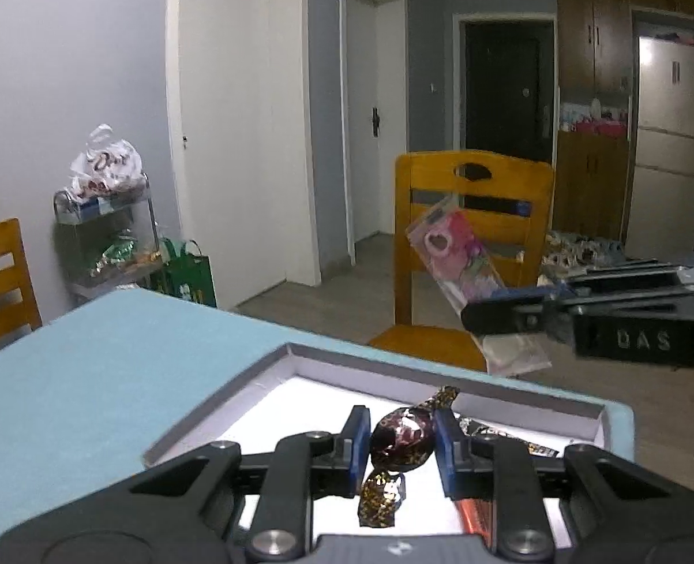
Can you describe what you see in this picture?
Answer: My gripper is holding a shiny wrapped candy over a shallow open box on a light blue table, while another gripper holds a clear packet with a pink design in front of a wooden chair.
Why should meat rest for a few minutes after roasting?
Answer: Resting helps the meat keep more of its juices when it is cut.
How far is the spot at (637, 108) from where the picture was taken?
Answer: ~2.50 metres.
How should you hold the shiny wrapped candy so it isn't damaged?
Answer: Grip it gently around its rounded middle, without squeezing hard or pulling on the twisted ends of the wrapper.
